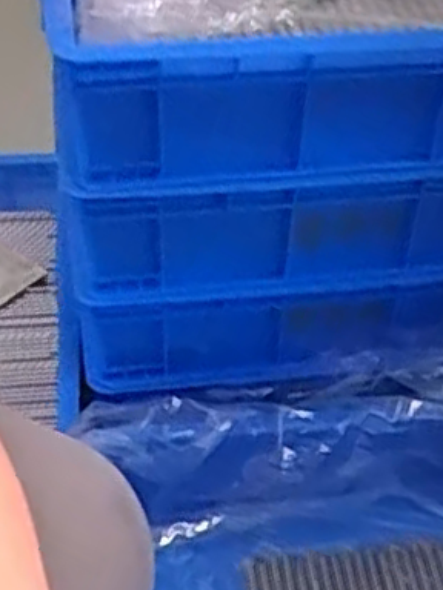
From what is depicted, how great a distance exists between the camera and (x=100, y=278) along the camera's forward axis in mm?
712

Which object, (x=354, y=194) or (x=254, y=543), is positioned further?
(x=254, y=543)

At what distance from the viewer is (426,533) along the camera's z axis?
0.82 meters

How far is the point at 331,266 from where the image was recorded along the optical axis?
728mm

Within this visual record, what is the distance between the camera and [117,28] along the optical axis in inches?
23.48

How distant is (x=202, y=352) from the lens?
0.78m

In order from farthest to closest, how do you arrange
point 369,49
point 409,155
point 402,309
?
point 402,309
point 409,155
point 369,49

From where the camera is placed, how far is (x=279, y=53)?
584mm

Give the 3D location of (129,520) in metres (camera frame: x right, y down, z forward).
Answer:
(-0.038, 0.094, 0.407)

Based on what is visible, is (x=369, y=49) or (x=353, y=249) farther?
(x=353, y=249)

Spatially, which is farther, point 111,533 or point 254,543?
point 254,543

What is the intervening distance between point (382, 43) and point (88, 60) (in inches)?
6.86

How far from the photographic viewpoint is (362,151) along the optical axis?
2.142ft

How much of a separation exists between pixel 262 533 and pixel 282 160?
342mm

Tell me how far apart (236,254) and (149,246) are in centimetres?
6.4

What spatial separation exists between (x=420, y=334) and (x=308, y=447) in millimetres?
135

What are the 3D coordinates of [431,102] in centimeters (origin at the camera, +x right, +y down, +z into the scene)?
(13.6, -12.5, 63.1)

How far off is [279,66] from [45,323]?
16.76 inches

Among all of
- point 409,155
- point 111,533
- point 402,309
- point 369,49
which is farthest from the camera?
point 402,309

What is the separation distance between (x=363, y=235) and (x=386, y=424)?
0.519 feet

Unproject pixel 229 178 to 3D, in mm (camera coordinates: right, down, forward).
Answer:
(6, -77, 651)

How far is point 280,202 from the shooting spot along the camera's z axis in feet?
2.21

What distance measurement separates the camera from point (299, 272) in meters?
0.72
